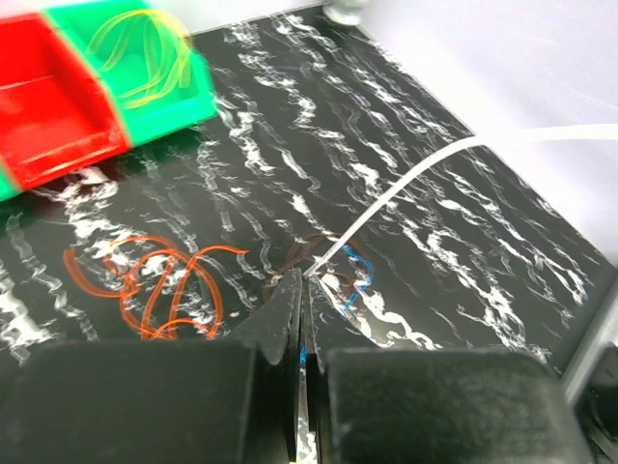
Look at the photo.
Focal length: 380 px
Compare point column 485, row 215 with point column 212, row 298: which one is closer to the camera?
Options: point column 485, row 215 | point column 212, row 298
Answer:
point column 212, row 298
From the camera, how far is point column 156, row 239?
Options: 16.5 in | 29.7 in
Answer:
16.5 in
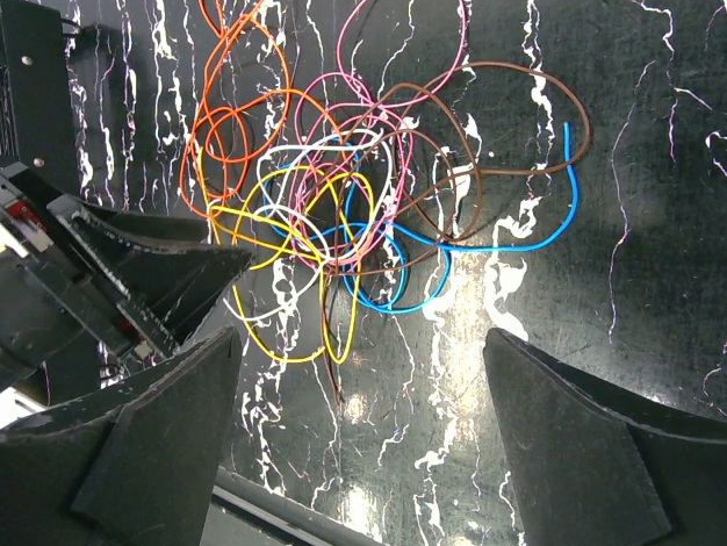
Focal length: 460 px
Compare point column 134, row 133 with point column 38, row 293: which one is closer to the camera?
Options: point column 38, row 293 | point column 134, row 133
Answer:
point column 38, row 293
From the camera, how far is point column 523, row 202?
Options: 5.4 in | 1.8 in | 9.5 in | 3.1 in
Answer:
9.5 in
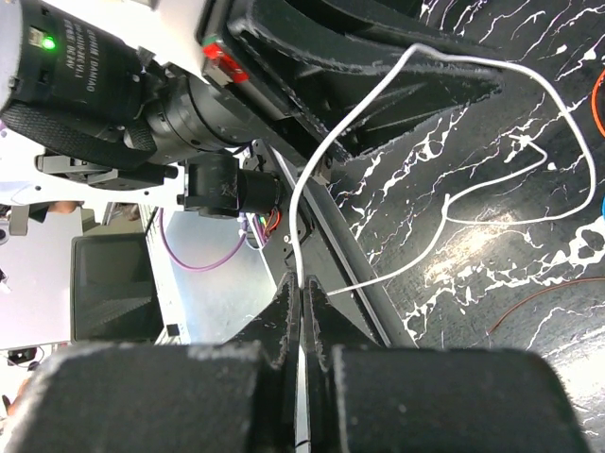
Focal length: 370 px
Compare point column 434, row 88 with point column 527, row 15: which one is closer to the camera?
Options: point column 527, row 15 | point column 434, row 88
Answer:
point column 434, row 88
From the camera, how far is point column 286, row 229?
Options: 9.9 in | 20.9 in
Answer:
20.9 in
